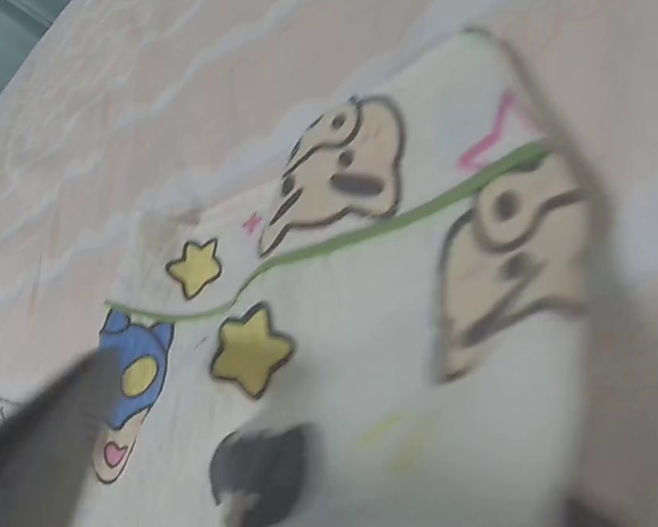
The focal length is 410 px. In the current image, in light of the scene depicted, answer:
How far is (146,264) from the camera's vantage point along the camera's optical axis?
0.137m

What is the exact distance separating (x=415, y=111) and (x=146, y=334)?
0.110 m

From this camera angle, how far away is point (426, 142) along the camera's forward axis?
0.337 feet

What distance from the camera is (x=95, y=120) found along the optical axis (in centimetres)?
26.1

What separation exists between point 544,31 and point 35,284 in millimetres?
292

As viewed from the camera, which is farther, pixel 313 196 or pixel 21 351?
pixel 21 351

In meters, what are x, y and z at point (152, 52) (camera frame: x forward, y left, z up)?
(0.239, 0.120, 0.144)

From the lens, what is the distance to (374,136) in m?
0.110

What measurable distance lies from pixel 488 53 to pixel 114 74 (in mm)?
299

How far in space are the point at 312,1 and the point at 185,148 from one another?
8.6cm

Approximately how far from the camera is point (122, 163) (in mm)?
205

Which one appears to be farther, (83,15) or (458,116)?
(83,15)

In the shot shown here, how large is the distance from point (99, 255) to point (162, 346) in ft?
0.278

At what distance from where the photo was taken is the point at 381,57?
0.120 m

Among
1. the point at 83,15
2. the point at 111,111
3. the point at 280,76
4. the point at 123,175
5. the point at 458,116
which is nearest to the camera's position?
the point at 458,116

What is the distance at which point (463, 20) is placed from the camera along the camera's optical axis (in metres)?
0.104

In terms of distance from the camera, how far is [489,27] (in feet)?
0.324

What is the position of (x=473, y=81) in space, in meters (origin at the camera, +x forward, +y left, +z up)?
(0.099, -0.039, 0.044)

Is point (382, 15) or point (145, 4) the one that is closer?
point (382, 15)

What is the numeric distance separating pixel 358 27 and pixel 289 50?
3.3 cm

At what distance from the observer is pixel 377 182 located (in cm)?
10.8

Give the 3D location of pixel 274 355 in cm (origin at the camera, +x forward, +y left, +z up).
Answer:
(11.8, 1.4, -2.6)

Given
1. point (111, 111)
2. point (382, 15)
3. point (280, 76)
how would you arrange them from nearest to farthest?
point (382, 15) < point (280, 76) < point (111, 111)
